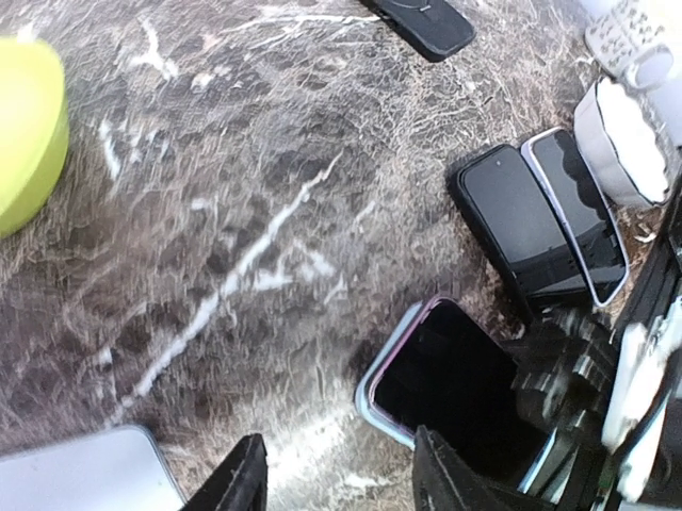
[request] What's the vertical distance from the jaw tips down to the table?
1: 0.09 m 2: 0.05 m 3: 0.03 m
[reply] 1
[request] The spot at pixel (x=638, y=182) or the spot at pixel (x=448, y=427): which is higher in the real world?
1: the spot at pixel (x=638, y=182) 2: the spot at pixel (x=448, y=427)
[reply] 1
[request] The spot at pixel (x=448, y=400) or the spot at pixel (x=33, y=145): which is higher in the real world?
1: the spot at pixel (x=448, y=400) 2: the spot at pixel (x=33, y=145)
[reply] 2
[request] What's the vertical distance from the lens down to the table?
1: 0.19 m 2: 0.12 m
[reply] 1
